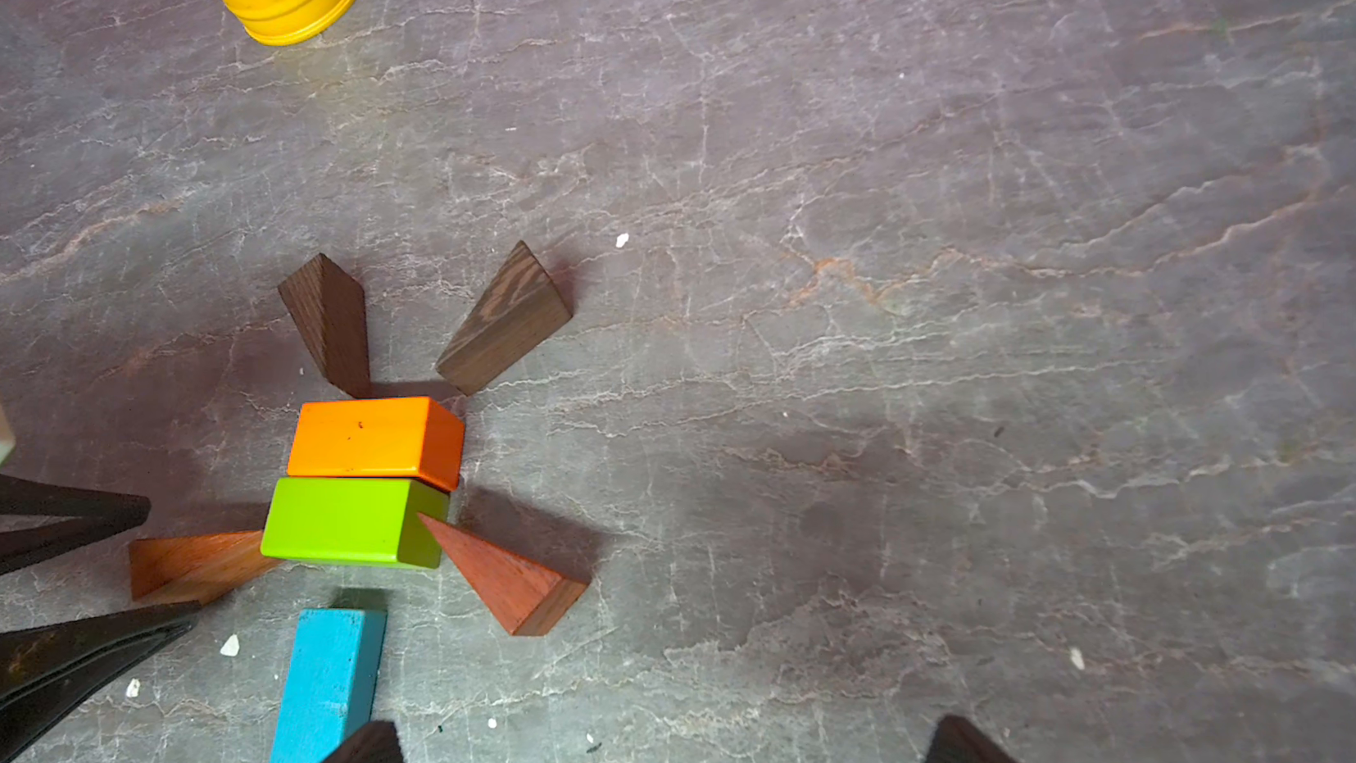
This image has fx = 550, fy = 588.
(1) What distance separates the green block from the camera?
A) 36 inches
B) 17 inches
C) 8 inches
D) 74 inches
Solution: C
